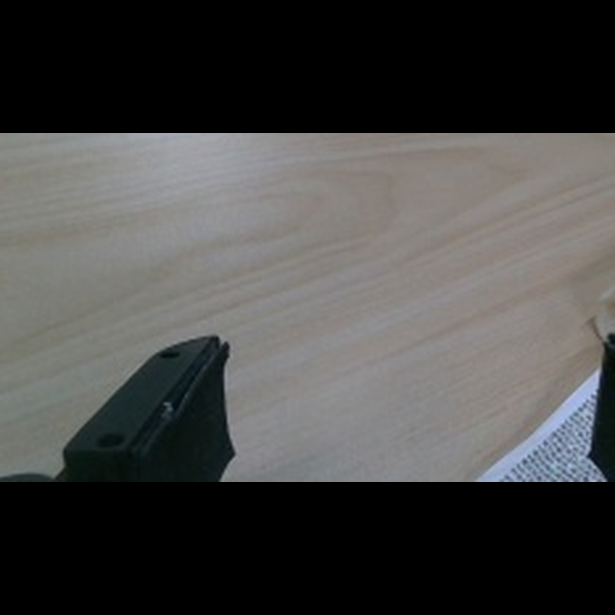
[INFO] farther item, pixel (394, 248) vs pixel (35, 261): pixel (394, 248)
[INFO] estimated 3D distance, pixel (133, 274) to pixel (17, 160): 2 inches
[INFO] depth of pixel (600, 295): 7 inches
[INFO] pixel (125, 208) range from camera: 7 inches
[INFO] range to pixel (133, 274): 6 inches
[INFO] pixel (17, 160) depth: 7 inches
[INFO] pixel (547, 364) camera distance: 6 inches
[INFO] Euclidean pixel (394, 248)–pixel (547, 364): 2 inches
